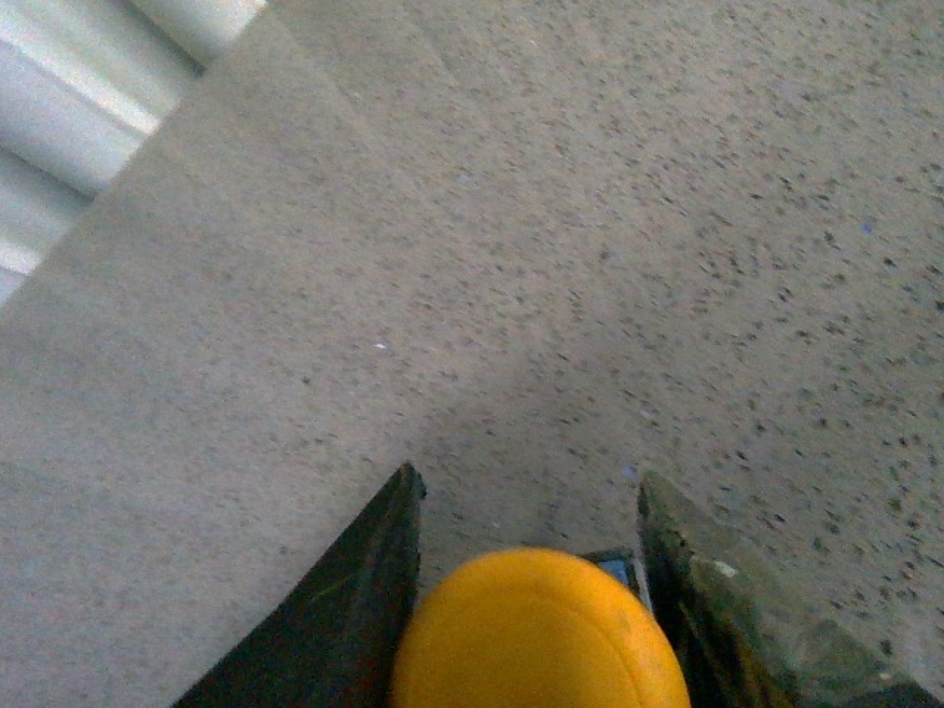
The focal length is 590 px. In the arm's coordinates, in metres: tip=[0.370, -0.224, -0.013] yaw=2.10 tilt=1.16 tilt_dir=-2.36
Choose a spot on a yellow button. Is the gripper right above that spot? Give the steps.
Yellow button: at (539, 632)
Going straight down, the gripper lands at: (612, 558)
Gap right in the image ≈ 0.011 m (as if seen from straight overhead; perspective puts the point's pixel left of the landing spot)
Gap up in the image ≈ -0.026 m
Image right, in the arm's axes = (cos(yaw), sin(yaw)) = (cos(2.10), sin(2.10)) = (-0.505, 0.863)
Image up, in the arm's axes = (-sin(yaw), cos(yaw)) = (-0.863, -0.505)
Move = gap right × image right + gap up × image up = 0.011 × (-0.505, 0.863) + (-0.026) × (-0.863, -0.505) = (0.017, 0.023) m
New position = tip + move = (0.370, -0.224) + (0.017, 0.023) = (0.387, -0.201) m
Distance to move = √(0.017² + 0.023²) = 0.029 m
Lined up (within 0.02 m)? 0.029 ≥ 0.02, so no
